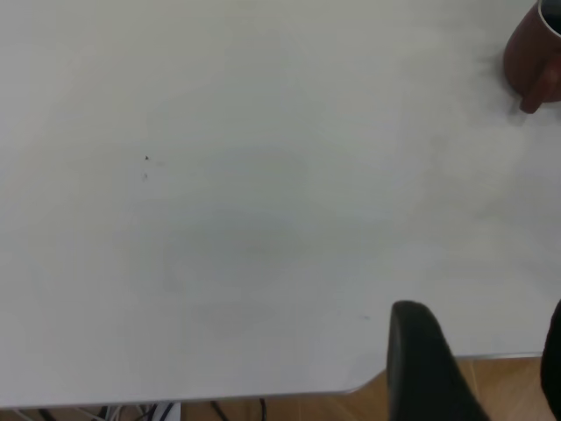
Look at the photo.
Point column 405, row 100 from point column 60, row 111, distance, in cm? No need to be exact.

36 centimeters

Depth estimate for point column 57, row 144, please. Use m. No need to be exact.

0.55 meters

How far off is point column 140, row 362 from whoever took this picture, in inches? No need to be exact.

18 inches

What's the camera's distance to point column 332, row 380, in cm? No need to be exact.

46 centimeters

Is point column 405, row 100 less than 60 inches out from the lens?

yep

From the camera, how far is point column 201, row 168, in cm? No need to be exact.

54 centimeters

